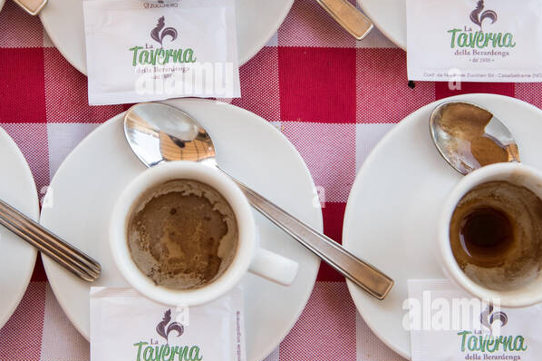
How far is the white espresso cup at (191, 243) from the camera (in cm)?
40.7
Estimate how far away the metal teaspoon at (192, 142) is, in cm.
44.4
